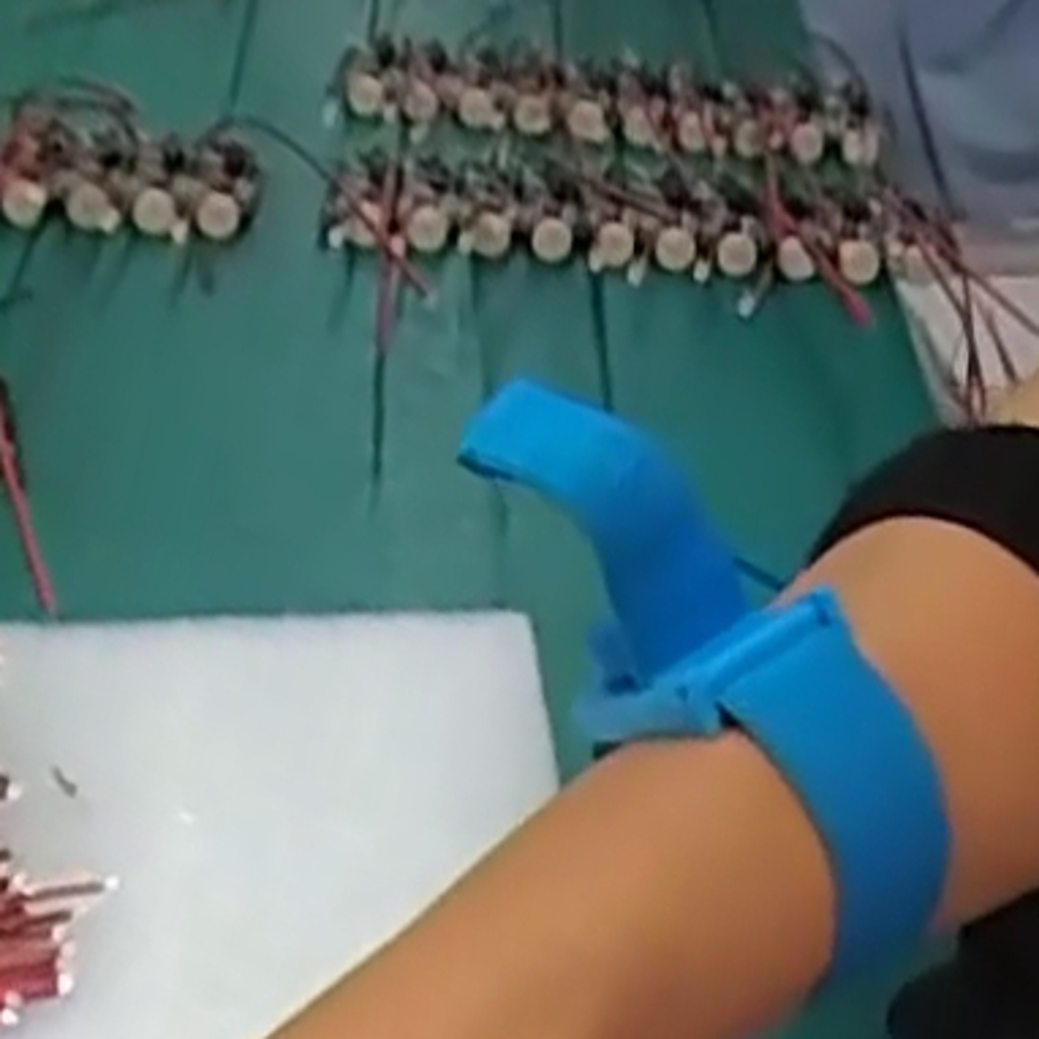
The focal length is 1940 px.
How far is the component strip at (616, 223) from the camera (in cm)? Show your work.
Endpoints: (328, 197), (925, 255)
Real span ≈ 15.7 cm
Span in the image = √((925 − 328)² + (255 − 197)²) = 600 px
Distance = focal length × real span ÷ span in the image = 1940 × 15.7 ÷ 600 = 50.8 cm
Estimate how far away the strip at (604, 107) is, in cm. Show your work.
Endpoints: (336, 76), (879, 128)
Real span ≈ 15.9 cm
Span in the image = √((879 − 336)² + (128 − 76)²) = 545 px
Distance = focal length × real span ÷ span in the image = 1940 × 15.9 ÷ 545 = 56.6 cm
